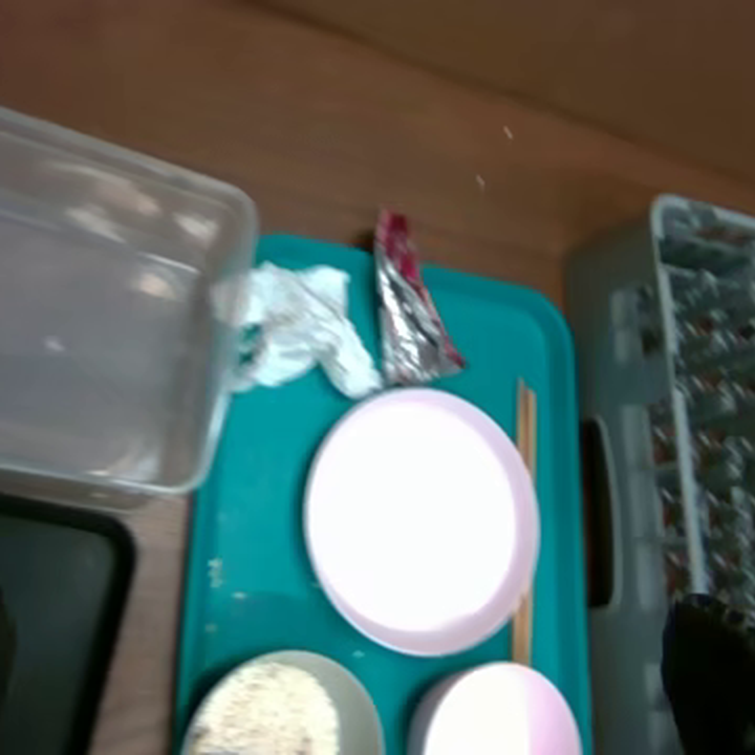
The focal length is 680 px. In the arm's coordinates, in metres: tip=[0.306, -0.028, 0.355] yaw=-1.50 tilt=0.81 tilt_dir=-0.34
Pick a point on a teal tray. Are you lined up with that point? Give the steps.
Teal tray: at (259, 609)
Spot straight below the gripper: (110, 577)
Offset right in the picture ≈ 0.096 m
Offset up in the picture ≈ -0.019 m
Picture right, in the arm's axes = (cos(yaw), sin(yaw)) = (cos(-1.50), sin(-1.50)) = (0.071, -0.997)
Picture up, in the arm's axes = (-sin(yaw), cos(yaw)) = (0.997, 0.071)
Move = offset right × picture right + offset up × picture up = 0.096 × (0.071, -0.997) + (-0.019) × (0.997, 0.071) = (-0.012, -0.097) m
Goal = tip + move = (0.306, -0.028) + (-0.012, -0.097) = (0.294, -0.125) m
Length of the move = √((-0.012)² + (-0.097)²) = 0.098 m
Lined up (within 0.02 m)? 0.098 ≥ 0.02, so no
